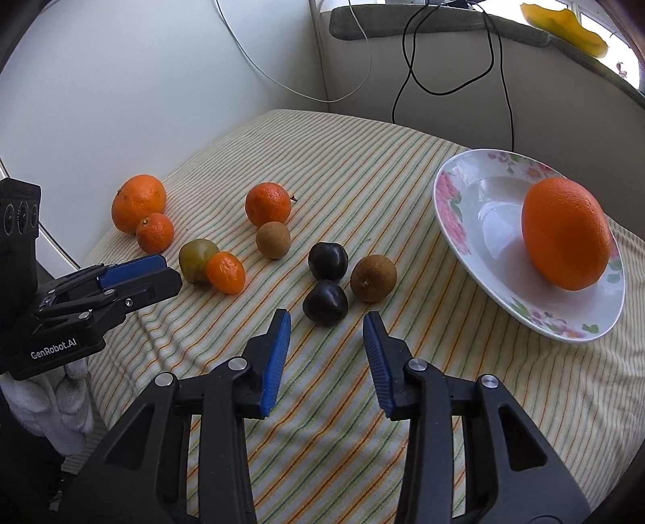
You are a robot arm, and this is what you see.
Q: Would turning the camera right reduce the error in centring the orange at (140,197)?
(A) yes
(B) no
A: B
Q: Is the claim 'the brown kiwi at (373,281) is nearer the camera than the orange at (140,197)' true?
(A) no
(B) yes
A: B
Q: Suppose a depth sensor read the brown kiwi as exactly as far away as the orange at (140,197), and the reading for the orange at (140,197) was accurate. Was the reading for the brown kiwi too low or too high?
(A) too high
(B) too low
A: A
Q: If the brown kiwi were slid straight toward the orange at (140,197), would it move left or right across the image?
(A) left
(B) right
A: A
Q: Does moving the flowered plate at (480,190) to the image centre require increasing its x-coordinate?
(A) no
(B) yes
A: A
